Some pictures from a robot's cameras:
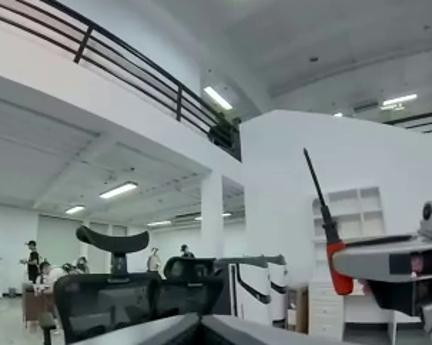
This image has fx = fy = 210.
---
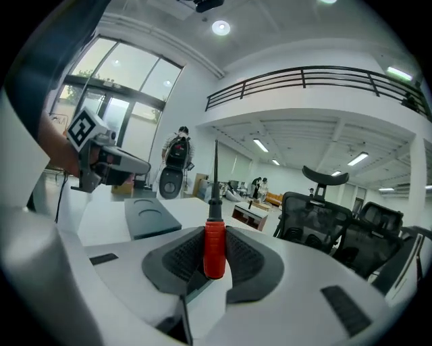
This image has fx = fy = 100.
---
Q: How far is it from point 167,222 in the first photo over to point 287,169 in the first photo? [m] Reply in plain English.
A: Around 3.90 m.
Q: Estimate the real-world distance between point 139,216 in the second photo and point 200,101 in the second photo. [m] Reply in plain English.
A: Just about 3.93 m.
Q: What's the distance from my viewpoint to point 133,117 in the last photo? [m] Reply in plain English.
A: 2.16 m or so.
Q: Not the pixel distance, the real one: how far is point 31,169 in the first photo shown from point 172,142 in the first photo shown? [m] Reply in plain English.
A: Looks like 2.71 m.
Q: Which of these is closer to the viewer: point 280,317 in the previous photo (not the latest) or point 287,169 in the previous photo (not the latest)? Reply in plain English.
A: Point 280,317 in the previous photo (not the latest) is the nearer one.
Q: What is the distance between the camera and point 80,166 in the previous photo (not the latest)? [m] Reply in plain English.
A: Around 2.95 m.
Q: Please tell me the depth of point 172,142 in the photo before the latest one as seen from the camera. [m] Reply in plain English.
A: About 2.61 m from the camera.
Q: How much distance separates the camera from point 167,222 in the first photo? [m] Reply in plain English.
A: 6.00 m from the camera.
